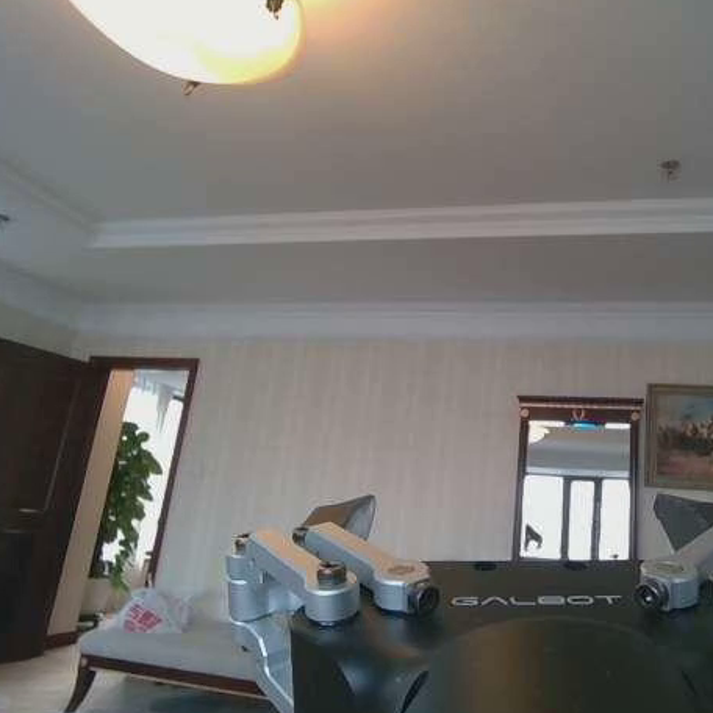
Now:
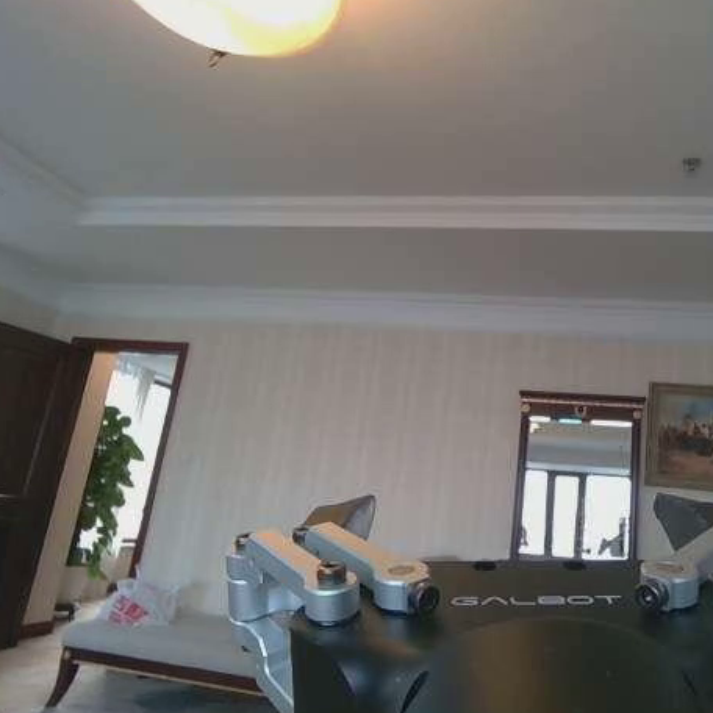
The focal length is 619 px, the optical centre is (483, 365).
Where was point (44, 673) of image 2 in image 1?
[66, 680]
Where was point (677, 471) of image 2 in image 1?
[677, 471]
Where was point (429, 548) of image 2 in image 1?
[433, 552]
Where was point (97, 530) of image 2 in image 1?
[119, 543]
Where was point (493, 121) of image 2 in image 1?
[471, 133]
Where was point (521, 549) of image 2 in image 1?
[525, 552]
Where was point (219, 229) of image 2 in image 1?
[221, 247]
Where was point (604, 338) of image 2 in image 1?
[601, 341]
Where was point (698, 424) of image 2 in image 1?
[696, 424]
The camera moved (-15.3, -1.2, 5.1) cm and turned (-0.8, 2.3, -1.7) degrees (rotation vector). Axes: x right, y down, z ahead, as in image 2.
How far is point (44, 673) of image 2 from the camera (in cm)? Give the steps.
Same point in image 1: (66, 680)
Lens distortion: small
Without the rotation = (66, 680) rotated by (0.8, -2.3, 1.7) degrees = (23, 665)
Shift in x = 23 - 44 = -21 px
Pixels from centre = 23 - 483 = -460 px
Depth = (focal length * move right - pixels from centre * move ahead) / shift = (619 * (-15.3) - (-460) * 5.1) / (-21) = (-9470.7 - (-2346)) / (-21) = -7124.7 / (-21) = 339.3 cm
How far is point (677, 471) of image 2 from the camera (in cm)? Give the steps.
Same point in image 1: (677, 471)
Lens distortion: small
Without the rotation = (677, 471) rotated by (0.8, -2.3, 1.7) degrees = (647, 466)
Shift in x = 647 - 677 = -30 px
Pixels from centre = 647 - 483 = 164 px
Depth = (focal length * move right - pixels from centre * move ahead) / shift = (619 * (-15.3) - 164 * 5.1) / (-30) = (-9470.7 - 836.4) / (-30) = -10307.1 / (-30) = 343.6 cm
